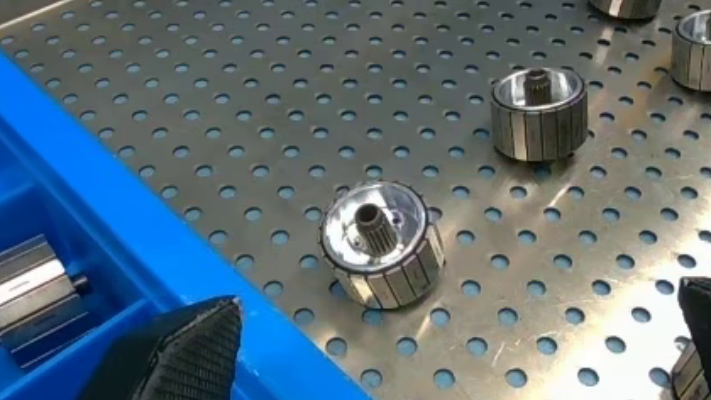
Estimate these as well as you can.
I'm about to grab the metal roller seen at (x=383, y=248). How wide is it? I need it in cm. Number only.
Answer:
3.3
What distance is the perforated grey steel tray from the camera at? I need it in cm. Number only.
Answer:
31.9
